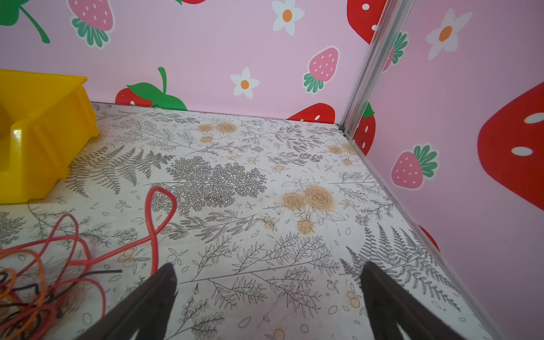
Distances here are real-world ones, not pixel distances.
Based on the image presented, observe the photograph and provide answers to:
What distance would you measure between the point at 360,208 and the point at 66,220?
351 mm

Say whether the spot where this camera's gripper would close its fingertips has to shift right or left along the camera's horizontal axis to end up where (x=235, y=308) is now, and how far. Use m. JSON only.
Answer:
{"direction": "left", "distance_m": 0.028}

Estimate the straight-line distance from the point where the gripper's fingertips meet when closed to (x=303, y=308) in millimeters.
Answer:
109

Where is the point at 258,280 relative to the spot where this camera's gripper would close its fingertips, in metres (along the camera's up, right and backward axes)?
(-0.053, -0.009, -0.089)

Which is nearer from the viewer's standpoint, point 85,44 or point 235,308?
point 235,308

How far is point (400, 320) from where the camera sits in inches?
2.67

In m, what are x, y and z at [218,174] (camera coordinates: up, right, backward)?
(-0.013, -0.074, -0.282)

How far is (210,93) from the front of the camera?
17.15 inches

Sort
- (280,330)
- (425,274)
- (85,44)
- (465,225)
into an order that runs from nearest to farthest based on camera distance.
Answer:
(280,330)
(425,274)
(465,225)
(85,44)

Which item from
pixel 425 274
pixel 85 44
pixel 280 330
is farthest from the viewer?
pixel 85 44

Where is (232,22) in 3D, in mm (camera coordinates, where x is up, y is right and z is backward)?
(255, -70, -365)

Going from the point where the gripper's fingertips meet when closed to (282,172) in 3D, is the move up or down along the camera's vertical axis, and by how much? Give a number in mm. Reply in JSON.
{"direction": "up", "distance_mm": 39}

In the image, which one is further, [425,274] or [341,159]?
[341,159]

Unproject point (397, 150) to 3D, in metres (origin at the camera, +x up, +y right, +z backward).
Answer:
(0.027, 0.248, -0.368)

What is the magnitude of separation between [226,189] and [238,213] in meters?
0.042

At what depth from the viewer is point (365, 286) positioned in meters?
0.092

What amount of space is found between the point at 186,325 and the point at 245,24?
434 millimetres

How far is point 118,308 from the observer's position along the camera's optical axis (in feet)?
0.218

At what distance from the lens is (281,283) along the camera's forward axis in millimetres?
184

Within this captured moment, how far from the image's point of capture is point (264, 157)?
0.330m

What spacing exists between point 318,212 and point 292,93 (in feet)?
0.981

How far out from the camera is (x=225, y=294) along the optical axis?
0.170m

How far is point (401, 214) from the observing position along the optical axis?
27.8 centimetres

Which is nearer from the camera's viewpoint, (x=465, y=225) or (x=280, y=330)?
(x=280, y=330)

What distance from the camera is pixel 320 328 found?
162 mm

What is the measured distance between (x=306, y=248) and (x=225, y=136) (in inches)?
9.32
